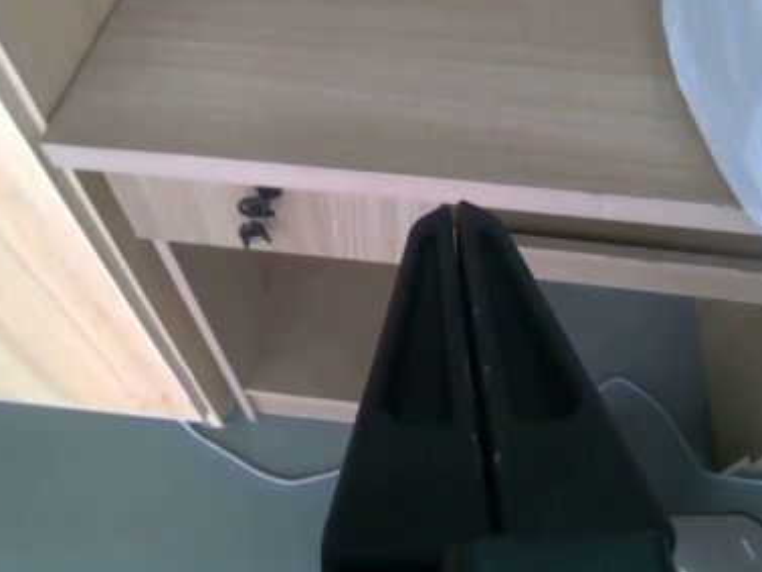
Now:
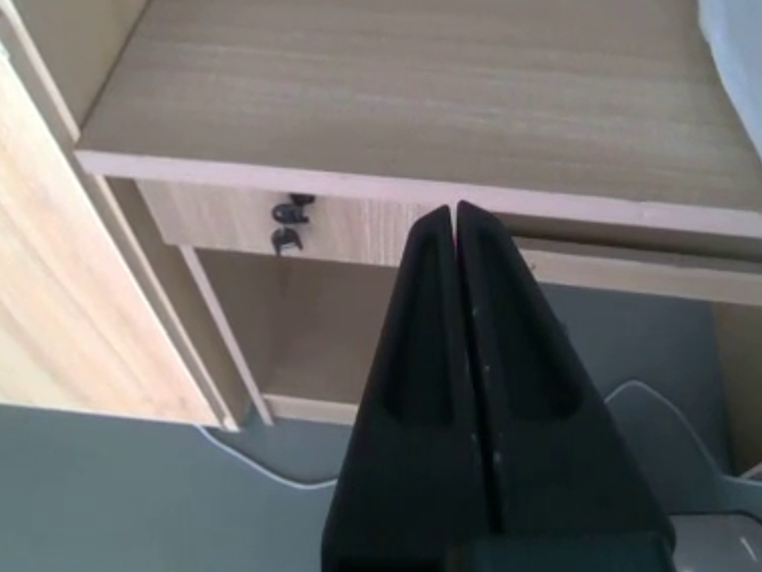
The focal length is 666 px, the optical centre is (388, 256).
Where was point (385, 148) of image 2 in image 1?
[347, 141]
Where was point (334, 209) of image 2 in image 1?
[301, 202]
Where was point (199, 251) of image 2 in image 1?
[172, 245]
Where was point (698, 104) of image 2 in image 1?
[661, 98]
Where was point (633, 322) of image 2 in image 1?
[618, 319]
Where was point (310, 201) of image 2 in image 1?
[276, 194]
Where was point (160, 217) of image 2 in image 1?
[131, 210]
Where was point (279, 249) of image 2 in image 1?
[248, 243]
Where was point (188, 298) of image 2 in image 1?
[165, 292]
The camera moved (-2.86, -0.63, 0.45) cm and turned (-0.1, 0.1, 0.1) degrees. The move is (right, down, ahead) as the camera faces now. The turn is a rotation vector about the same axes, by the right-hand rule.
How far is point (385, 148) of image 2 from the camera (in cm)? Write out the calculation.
In image 1: (347, 141)
Lens distortion: small
With the camera's turn undone = (347, 141) rotated by (0.1, -0.1, -0.1) degrees = (346, 140)
Shift in x = 346 - 385 = -39 px
Pixels from centre = 346 - 388 = -42 px
Depth = (focal length · move right - pixels from centre · move ahead) / shift = (666 · (-2.86) - (-42) · 0.45) / (-39) = (-1904.76 - (-18.9)) / (-39) = -1885.86 / (-39) = 48.4 cm
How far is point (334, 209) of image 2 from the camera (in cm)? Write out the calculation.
In image 1: (301, 202)
Lens distortion: small
With the camera's turn undone = (301, 202) rotated by (0.1, -0.1, -0.1) degrees = (300, 201)
Shift in x = 300 - 334 = -34 px
Pixels from centre = 300 - 388 = -88 px
Depth = (focal length · move right - pixels from centre · move ahead) / shift = (666 · (-2.86) - (-88) · 0.45) / (-34) = (-1904.76 - (-39.6)) / (-34) = -1865.16 / (-34) = 54.9 cm
